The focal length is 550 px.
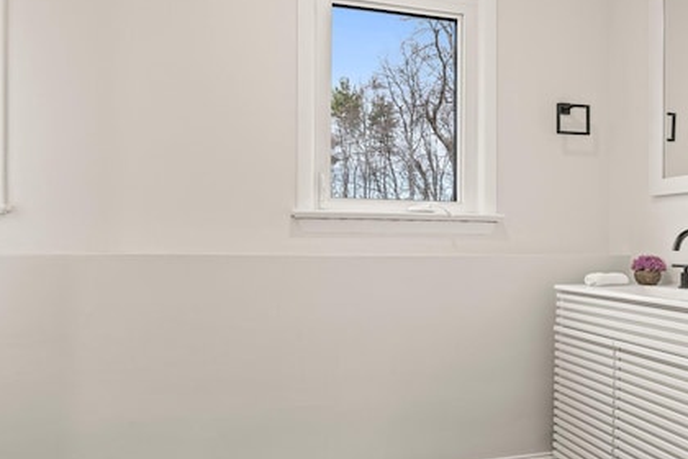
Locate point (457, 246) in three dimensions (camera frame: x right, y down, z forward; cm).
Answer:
(47, 7, 222)

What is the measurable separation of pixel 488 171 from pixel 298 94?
837 mm

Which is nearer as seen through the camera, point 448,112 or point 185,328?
point 185,328

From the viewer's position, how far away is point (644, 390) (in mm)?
1624

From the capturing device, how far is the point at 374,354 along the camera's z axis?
6.80 ft

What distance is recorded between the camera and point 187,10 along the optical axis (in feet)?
6.53

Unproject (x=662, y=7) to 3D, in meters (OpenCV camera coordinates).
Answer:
(1.27, -0.88, 2.13)

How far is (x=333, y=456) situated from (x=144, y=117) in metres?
1.40

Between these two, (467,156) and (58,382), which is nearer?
(58,382)

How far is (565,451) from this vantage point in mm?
2053

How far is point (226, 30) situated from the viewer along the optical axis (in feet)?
6.63

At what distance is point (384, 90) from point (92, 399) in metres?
1.57

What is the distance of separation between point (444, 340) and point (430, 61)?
1.16 meters

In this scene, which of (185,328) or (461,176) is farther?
(461,176)

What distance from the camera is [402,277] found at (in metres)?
2.09

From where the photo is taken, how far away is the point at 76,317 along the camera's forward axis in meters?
1.85

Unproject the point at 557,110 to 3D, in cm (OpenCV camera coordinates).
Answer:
(93, -51, 234)

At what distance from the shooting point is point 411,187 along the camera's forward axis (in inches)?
89.4

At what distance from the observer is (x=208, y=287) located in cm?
193

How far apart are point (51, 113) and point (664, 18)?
2.30 metres

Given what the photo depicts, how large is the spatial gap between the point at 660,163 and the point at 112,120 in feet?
6.79
